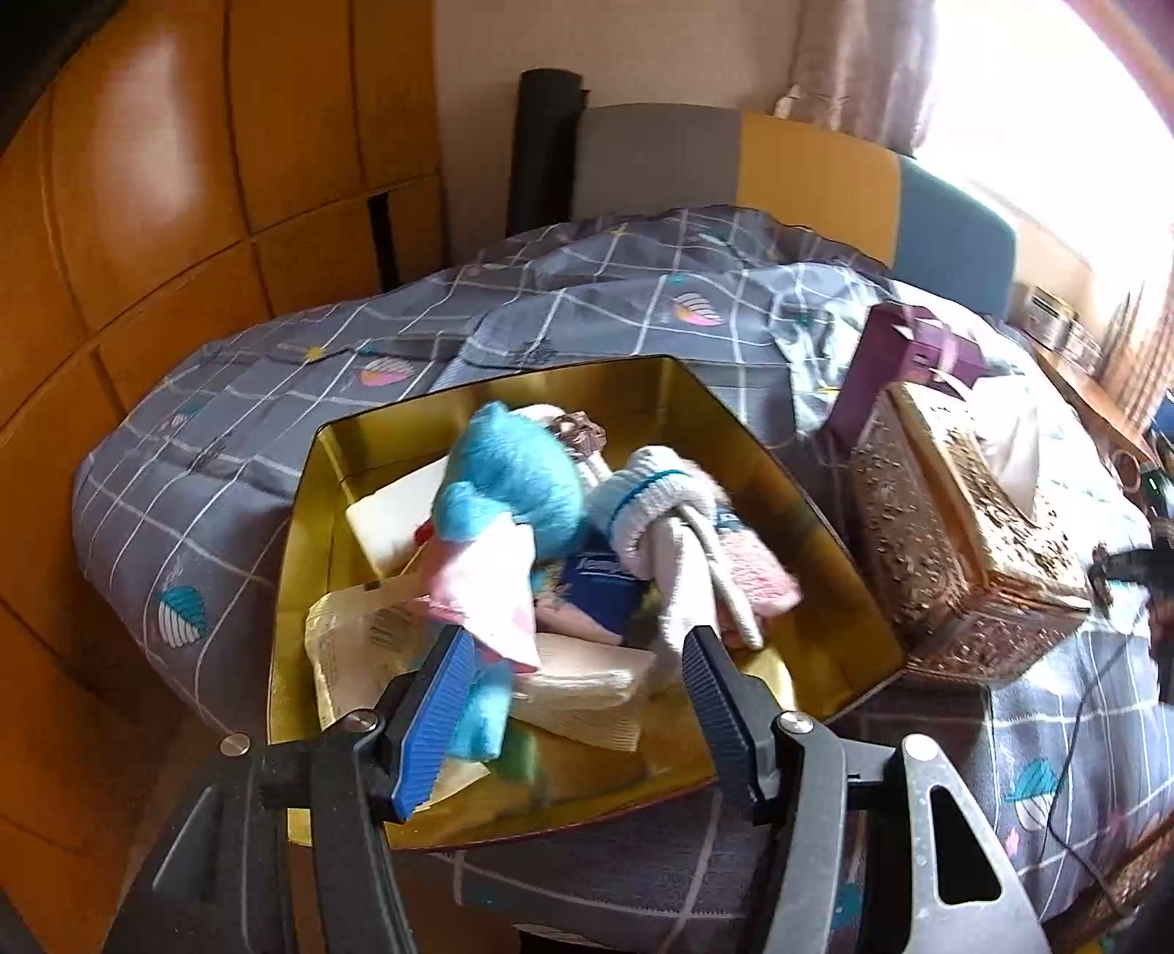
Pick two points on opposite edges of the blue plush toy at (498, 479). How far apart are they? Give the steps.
Real size ≈ 6.6 cm
Edges: (448, 463), (584, 507)
Size in pixels = √((584 − 448)² + (507 − 463)²) = 143 px
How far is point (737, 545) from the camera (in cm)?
21.5
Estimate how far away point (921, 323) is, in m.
0.229
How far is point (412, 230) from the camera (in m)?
1.023
